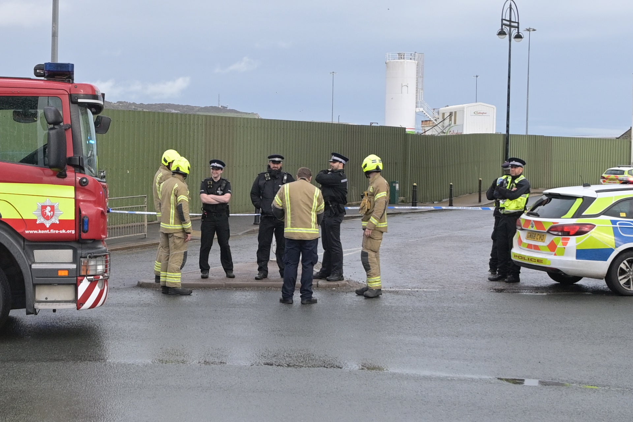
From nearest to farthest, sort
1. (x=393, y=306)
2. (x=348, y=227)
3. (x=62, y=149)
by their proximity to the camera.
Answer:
(x=62, y=149), (x=393, y=306), (x=348, y=227)

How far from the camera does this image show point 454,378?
664 centimetres

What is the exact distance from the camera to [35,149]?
7.58 metres

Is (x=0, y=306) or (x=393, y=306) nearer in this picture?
(x=0, y=306)

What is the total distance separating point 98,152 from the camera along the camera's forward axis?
739 inches

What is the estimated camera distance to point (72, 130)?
25.3 feet

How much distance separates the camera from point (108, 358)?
7113 mm

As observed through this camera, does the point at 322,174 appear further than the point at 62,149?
Yes

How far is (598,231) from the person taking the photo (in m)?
10.6

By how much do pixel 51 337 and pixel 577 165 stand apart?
37.6 m

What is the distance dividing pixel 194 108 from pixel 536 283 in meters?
26.0

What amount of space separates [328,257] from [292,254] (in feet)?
5.54

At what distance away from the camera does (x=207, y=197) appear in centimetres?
1125

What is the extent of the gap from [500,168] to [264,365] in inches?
1248

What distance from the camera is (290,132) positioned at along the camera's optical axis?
25.1m

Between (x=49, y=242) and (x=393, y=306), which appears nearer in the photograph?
(x=49, y=242)

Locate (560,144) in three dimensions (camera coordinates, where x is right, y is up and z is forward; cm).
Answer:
(1330, 364, 4025)

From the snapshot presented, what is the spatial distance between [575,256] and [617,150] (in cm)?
3497

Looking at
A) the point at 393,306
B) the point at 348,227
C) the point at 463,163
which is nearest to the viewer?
the point at 393,306

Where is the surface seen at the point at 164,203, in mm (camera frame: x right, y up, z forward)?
(-2132, 100, 10375)

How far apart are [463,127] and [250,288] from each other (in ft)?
145

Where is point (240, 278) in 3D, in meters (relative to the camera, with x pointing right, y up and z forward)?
(-1.19, -1.06, 11.56)

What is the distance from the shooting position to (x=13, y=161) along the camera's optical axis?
7.51 metres
